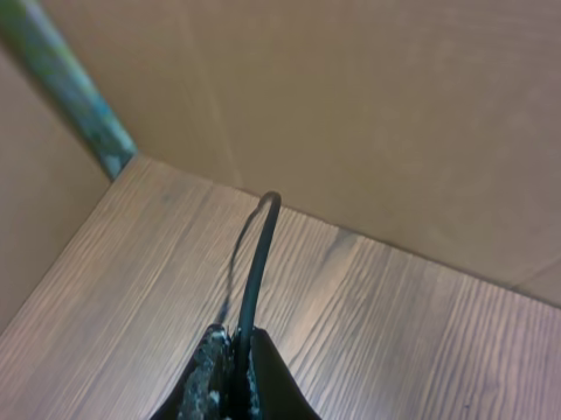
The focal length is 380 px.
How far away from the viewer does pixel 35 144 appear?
46.7 cm

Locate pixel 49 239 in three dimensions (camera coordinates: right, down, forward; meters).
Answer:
(-0.347, 0.045, 0.540)

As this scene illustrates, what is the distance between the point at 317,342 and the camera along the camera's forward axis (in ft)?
1.583

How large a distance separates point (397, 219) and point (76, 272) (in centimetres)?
47.2

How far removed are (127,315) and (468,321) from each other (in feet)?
1.460

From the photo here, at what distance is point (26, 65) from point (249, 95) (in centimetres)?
27.8

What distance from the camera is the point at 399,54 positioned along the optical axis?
27.1 centimetres

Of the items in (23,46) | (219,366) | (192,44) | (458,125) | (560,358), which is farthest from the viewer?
(560,358)

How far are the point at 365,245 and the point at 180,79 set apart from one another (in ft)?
1.065

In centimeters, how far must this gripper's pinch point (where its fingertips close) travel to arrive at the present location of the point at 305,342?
41.3

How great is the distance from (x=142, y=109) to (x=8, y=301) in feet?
1.104

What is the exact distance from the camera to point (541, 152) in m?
0.293

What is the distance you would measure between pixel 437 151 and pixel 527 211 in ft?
0.331

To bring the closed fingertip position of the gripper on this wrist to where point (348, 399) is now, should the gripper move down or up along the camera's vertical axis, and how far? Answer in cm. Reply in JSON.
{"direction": "down", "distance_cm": 18.7}

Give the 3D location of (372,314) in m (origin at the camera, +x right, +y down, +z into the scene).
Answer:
(0.115, 0.133, 0.494)

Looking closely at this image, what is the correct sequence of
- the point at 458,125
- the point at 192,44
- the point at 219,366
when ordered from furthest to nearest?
the point at 192,44 > the point at 458,125 > the point at 219,366

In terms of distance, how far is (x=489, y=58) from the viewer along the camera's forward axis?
0.808ft

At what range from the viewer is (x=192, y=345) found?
1.618ft

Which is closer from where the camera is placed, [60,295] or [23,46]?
[23,46]

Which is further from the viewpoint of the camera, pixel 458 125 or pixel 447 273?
pixel 447 273

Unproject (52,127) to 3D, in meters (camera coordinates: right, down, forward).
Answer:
(-0.306, -0.111, 0.480)

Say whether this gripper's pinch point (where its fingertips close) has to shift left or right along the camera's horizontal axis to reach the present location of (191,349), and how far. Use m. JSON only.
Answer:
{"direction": "left", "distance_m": 0.110}

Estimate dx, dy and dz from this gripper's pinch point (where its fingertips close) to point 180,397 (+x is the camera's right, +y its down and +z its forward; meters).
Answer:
(-0.007, -0.004, -0.035)

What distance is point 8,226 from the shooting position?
0.471 m

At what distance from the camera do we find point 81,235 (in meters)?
0.590

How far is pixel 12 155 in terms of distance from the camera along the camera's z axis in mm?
442

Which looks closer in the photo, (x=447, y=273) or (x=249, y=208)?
(x=447, y=273)
